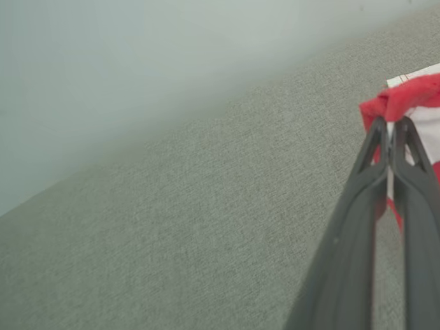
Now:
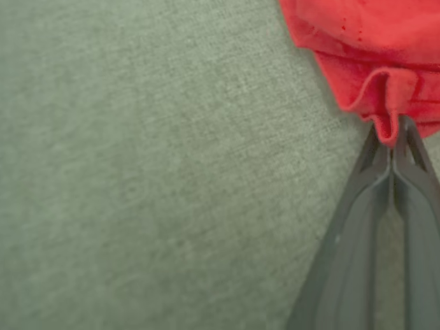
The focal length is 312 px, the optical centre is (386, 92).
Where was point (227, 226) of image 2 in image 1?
out of view
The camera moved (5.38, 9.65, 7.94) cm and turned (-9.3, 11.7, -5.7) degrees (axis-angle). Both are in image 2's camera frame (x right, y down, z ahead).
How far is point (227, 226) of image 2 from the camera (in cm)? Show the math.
Match in image 1: out of view, so can't triangulate
Depth by eye: about 7.9 cm
